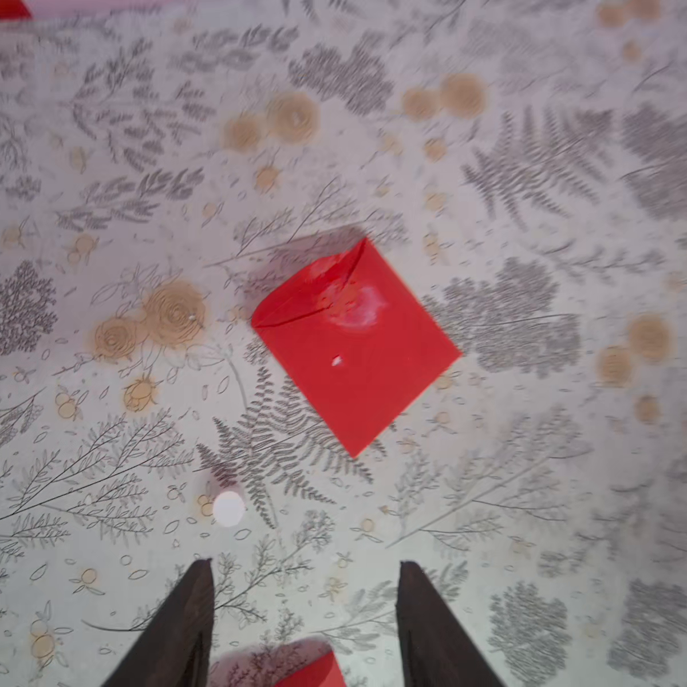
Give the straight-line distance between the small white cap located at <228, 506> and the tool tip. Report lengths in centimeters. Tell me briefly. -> 15.4 centimeters away.
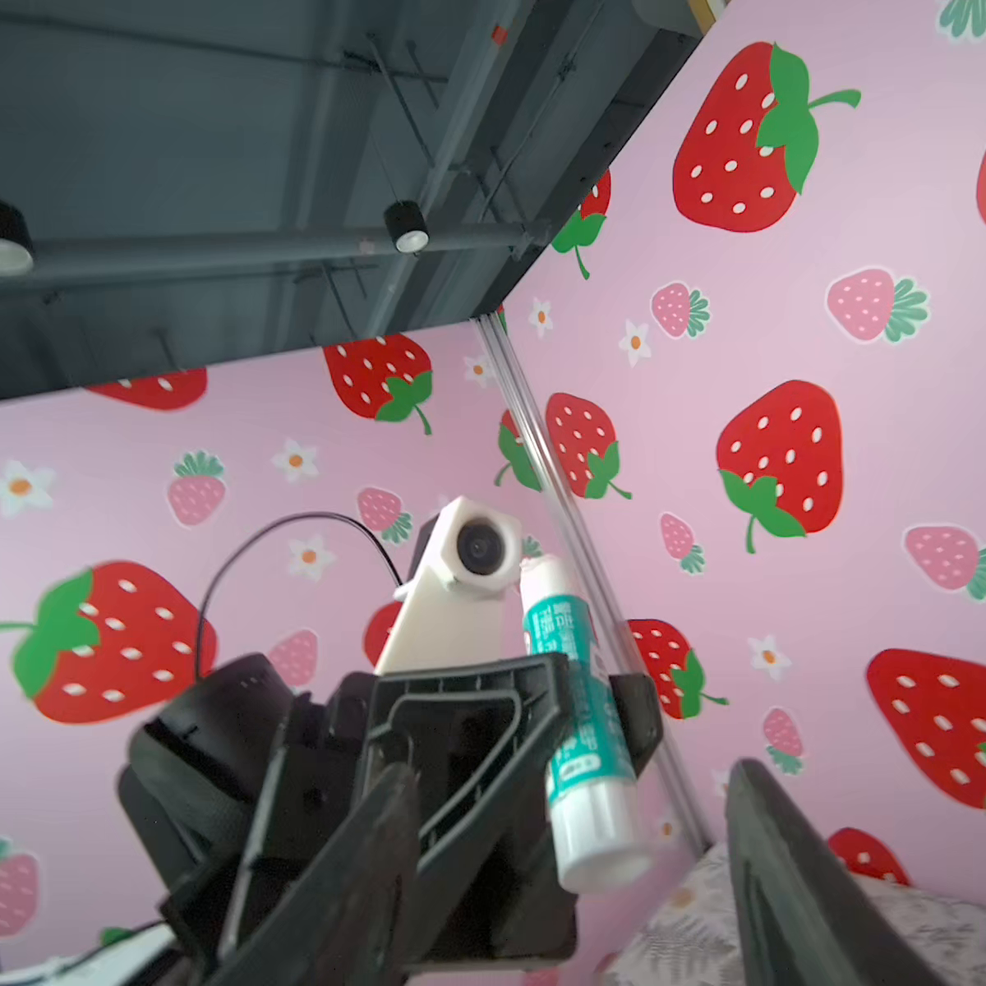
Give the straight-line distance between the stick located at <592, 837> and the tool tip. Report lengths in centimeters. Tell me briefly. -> 1.5 centimeters away.
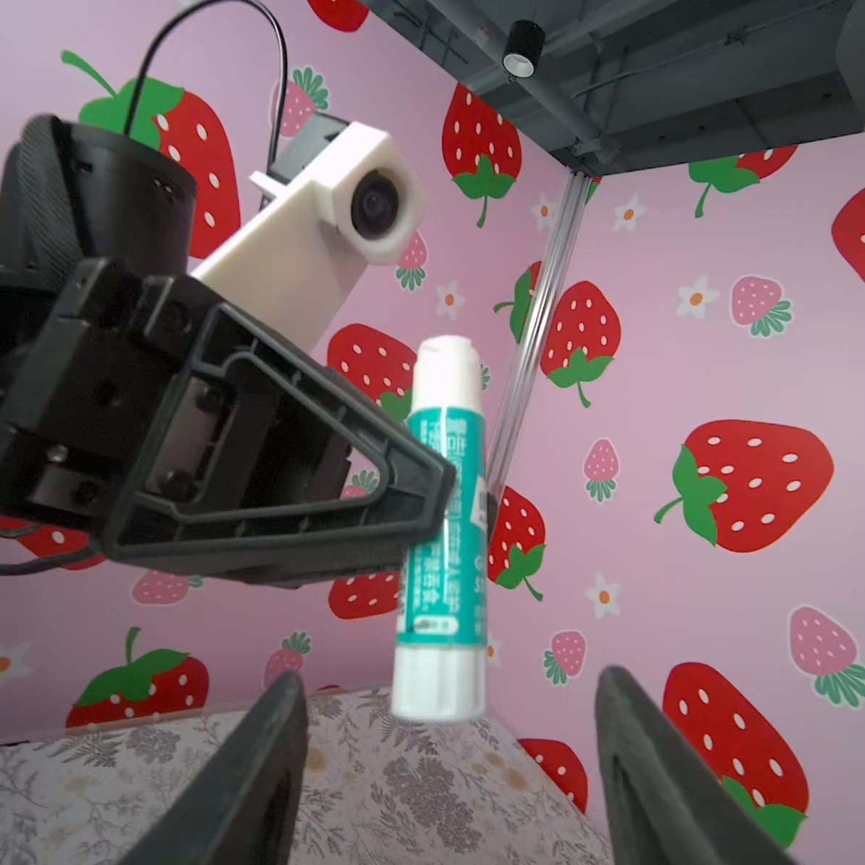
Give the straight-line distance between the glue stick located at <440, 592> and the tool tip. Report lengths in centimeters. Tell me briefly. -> 1.9 centimeters away.
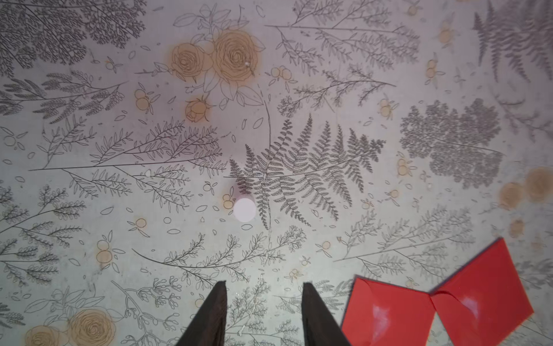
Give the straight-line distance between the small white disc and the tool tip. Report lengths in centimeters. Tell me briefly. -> 7.5 centimeters away.
